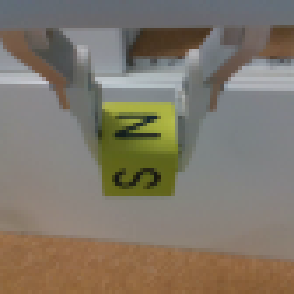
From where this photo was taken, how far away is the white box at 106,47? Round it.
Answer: Around 37 cm
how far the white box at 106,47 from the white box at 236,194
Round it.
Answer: Around 22 cm
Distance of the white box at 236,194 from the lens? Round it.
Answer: Around 43 cm
